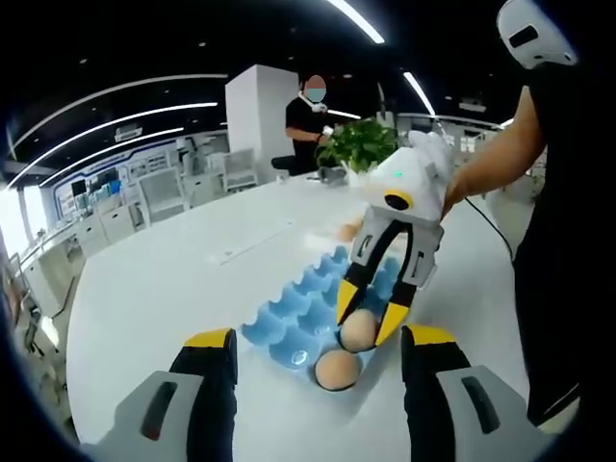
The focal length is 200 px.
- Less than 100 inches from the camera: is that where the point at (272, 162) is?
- Yes.
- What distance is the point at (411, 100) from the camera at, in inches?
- 166.9 inches, roughly.
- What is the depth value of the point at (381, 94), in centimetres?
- It's about 170.8 centimetres away.
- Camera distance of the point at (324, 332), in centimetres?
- Approximately 20.6 centimetres.
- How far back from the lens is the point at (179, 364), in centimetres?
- Somewhere near 6.1 centimetres.
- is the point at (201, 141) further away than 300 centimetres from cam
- Yes.
